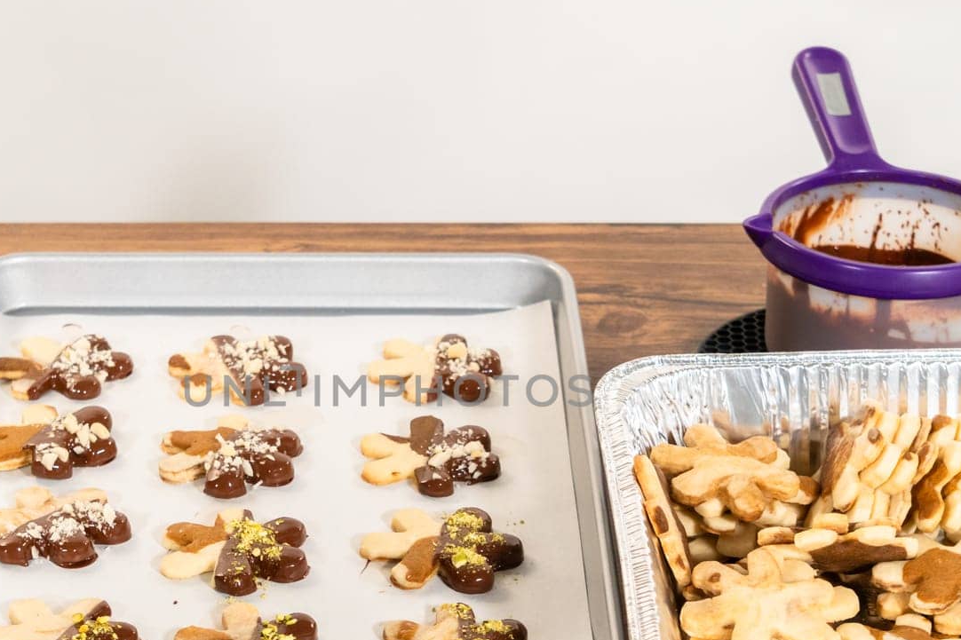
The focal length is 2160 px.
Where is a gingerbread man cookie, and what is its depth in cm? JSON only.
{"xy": [766, 611], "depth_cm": 98.6}
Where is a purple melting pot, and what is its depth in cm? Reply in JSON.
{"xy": [879, 240], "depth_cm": 118.5}
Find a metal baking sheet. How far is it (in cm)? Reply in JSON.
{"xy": [162, 606], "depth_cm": 106.2}
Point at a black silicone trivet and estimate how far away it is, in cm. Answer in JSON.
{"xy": [748, 335], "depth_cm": 124.1}
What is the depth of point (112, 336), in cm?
125.8
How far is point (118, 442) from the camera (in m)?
1.175
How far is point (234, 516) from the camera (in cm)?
110.9
